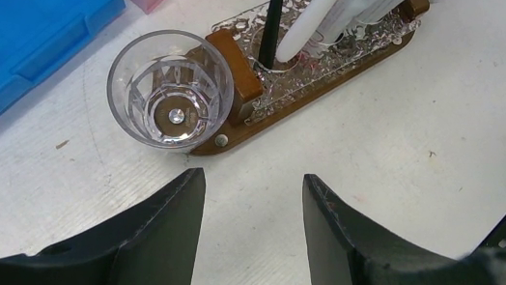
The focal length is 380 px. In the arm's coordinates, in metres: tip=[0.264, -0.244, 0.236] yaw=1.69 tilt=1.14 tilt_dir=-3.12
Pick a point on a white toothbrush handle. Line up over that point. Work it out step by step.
White toothbrush handle: at (303, 28)
Spot straight below the gripper: (213, 208)
Error right in the image: about 0.044 m
Error up in the image: about 0.110 m
Image right, in the arm's axes = (cos(yaw), sin(yaw)) = (cos(1.69), sin(1.69)) = (-0.119, 0.993)
Image up, in the arm's axes = (-sin(yaw), cos(yaw)) = (-0.993, -0.119)
Move = error right * image right + error up * image up = 0.044 * (-0.119, 0.993) + 0.110 * (-0.993, -0.119) = (-0.114, 0.031) m
New position = tip + move = (0.264, -0.244) + (-0.114, 0.031) = (0.150, -0.213) m
Length of the move = sqrt((-0.114)^2 + 0.031^2) = 0.118 m
Lined up already (within 0.02 m)? 0.118 >= 0.02, so no
